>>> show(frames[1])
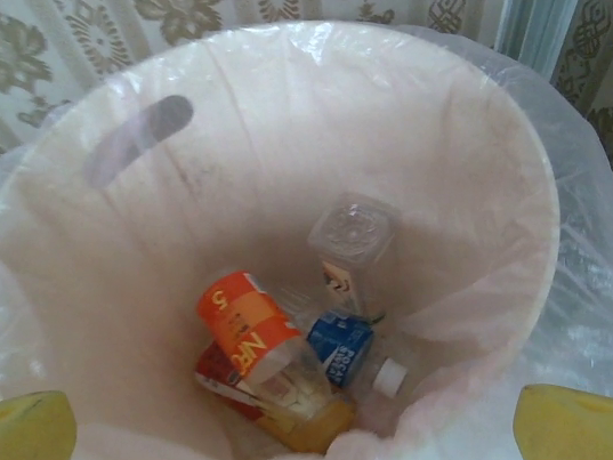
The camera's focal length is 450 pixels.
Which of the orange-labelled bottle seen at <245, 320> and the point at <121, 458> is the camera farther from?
The orange-labelled bottle seen at <245, 320>
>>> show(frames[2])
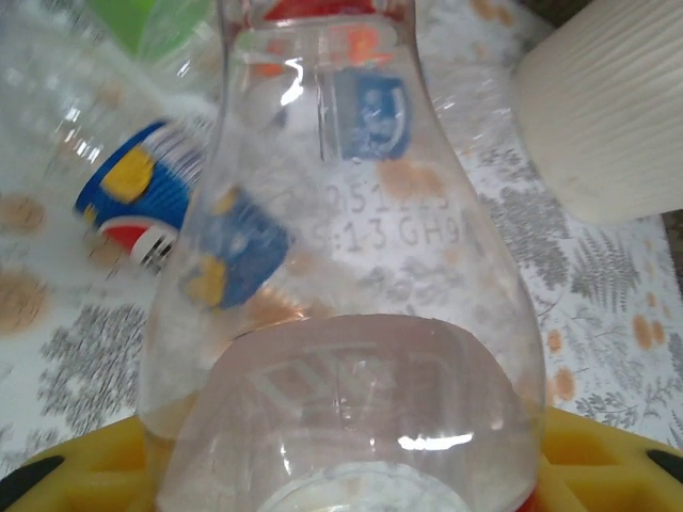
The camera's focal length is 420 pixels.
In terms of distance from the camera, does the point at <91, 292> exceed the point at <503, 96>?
No
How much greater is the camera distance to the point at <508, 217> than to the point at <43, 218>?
Around 194 mm
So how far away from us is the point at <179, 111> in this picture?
Around 237 mm
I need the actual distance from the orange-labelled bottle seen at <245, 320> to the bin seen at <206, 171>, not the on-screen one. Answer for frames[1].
Around 120 mm
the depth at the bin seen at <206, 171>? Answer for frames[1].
Around 344 mm
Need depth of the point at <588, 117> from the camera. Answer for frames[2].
Around 369 mm
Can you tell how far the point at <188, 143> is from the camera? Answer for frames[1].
Around 322 mm
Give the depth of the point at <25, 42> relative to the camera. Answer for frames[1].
Around 325 mm
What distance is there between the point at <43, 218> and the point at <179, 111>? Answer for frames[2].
Around 92 mm
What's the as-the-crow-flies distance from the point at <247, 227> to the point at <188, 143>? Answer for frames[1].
Around 101 mm
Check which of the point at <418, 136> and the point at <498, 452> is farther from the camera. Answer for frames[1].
The point at <418, 136>
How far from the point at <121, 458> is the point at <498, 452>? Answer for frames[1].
Around 124 mm
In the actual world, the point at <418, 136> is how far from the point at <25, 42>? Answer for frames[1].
Around 295 mm
